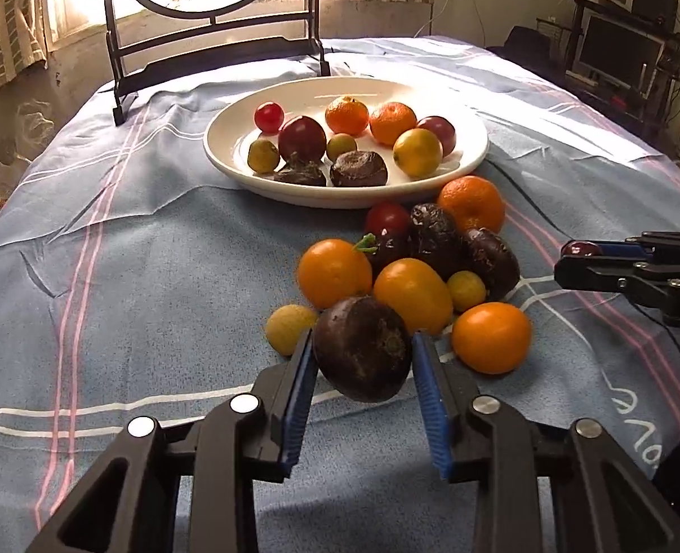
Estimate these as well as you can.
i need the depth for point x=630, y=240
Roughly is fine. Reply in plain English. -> That's 6 inches.
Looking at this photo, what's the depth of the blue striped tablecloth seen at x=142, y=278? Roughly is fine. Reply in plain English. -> Depth: 8 inches.
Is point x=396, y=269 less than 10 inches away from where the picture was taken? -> yes
